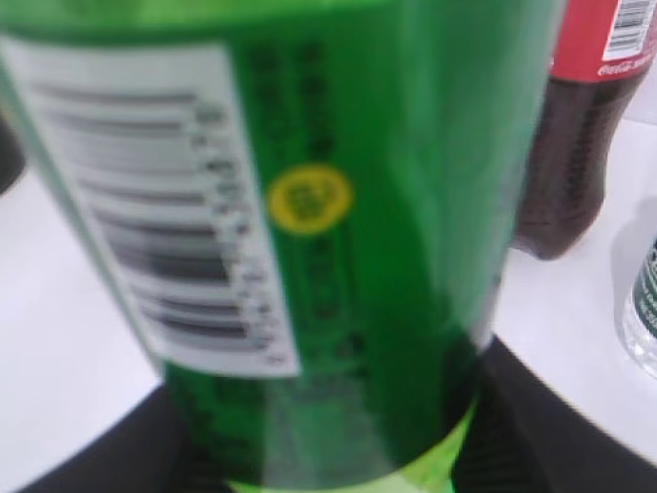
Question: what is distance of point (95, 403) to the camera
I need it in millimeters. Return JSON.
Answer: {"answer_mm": 264}

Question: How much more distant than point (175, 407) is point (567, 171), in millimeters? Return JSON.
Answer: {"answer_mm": 172}

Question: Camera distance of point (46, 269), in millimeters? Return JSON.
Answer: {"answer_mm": 313}

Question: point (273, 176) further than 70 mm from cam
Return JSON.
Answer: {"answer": false}

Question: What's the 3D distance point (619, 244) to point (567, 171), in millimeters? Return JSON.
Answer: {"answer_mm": 67}

